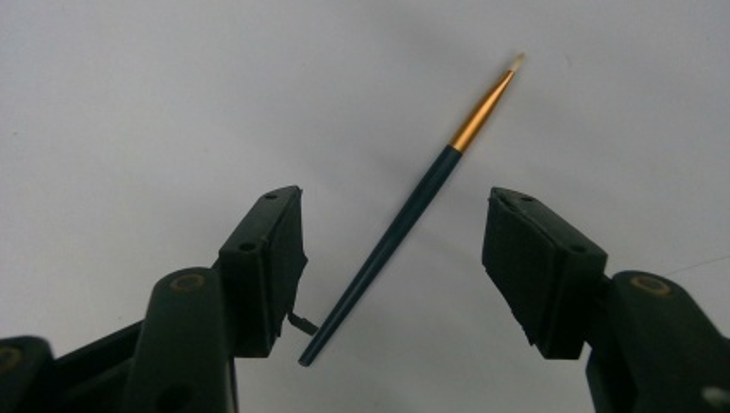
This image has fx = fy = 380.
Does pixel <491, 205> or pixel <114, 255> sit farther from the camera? Pixel <114, 255>
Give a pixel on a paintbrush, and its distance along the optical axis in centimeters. <405, 221>, 15.2 centimetres
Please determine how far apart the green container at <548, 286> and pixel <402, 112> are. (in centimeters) I don't see any green container in this image.
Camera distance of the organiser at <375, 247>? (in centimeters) I can't see the organiser here.
